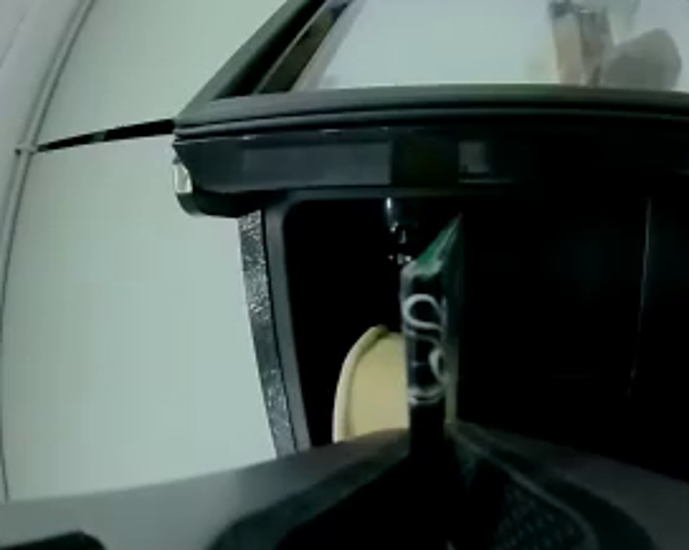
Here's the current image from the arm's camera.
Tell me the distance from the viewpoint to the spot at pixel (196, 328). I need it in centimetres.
108.7

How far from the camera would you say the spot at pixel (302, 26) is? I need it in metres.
0.266

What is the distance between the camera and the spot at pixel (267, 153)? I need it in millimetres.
193

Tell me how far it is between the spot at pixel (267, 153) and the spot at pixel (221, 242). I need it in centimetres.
96.2

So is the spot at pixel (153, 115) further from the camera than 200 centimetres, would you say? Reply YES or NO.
NO

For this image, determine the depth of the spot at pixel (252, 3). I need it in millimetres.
1211

